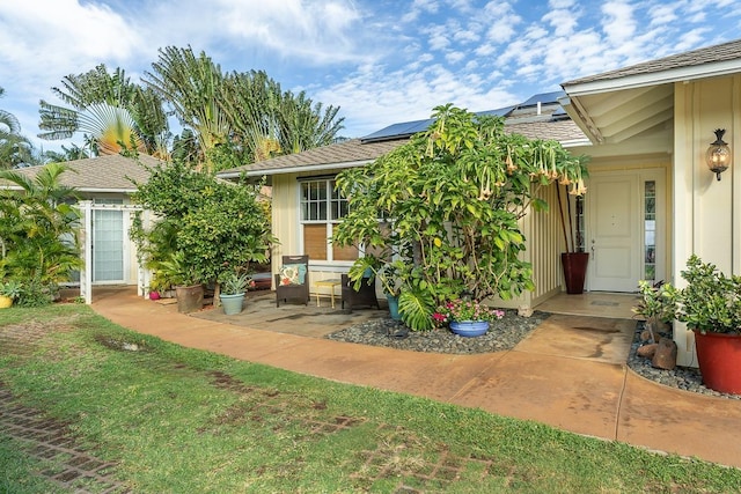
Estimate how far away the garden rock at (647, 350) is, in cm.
428.5
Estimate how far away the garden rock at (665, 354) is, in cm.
400.4
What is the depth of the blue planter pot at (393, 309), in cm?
638.1
